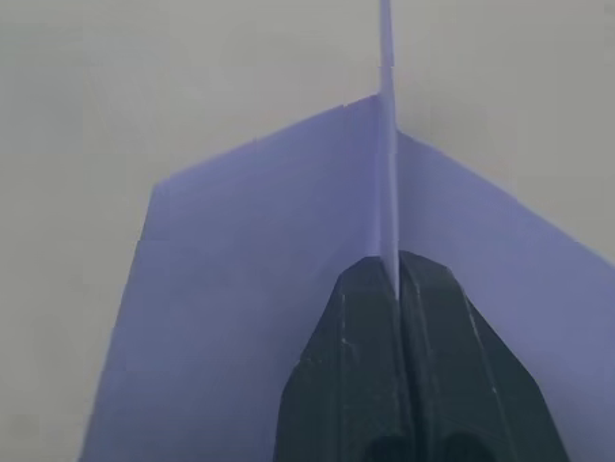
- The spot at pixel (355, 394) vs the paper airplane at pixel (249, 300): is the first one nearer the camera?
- yes
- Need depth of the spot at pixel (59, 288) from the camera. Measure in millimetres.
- 109 mm
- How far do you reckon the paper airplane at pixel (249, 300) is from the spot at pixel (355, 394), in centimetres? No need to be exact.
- 4 cm
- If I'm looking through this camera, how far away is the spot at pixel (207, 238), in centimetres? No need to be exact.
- 11 cm
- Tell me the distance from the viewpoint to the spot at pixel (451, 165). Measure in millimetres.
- 124 mm
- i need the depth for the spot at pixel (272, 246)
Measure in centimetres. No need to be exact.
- 10 cm
